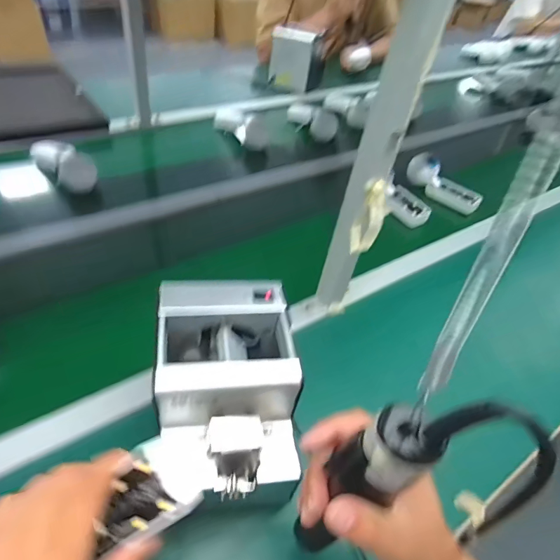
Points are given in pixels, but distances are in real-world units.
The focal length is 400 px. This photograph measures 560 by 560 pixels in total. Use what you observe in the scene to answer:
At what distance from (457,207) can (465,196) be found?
0.028 meters

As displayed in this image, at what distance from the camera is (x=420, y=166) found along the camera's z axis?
89.6cm

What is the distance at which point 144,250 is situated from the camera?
3.719ft

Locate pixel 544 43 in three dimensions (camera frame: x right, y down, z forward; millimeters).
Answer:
(1112, -986, 1842)

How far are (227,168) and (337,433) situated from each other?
91.9 cm

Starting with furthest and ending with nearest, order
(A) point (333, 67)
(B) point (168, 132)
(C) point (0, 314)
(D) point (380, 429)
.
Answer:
(A) point (333, 67)
(B) point (168, 132)
(C) point (0, 314)
(D) point (380, 429)

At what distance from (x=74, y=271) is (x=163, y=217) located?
0.280 meters

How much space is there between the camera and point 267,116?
1.090m

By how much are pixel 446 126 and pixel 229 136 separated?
3.544 ft

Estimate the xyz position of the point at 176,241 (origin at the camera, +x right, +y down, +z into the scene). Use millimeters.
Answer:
(-303, -108, 1156)

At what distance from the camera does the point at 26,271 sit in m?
0.929

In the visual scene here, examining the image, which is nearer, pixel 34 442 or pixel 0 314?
pixel 34 442

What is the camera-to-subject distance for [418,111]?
1812 millimetres

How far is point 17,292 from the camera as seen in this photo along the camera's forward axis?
0.914 metres

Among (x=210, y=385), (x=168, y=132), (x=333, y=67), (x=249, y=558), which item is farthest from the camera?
(x=333, y=67)

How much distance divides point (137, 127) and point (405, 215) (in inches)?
25.45

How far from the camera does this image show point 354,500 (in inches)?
8.82

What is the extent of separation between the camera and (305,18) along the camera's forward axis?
4.625 ft

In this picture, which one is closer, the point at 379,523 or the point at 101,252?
the point at 379,523

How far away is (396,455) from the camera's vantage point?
0.200m

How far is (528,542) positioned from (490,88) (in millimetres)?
1531

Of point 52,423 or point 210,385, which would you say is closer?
point 210,385

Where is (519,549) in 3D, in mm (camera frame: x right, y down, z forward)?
(786, 892, 1272)
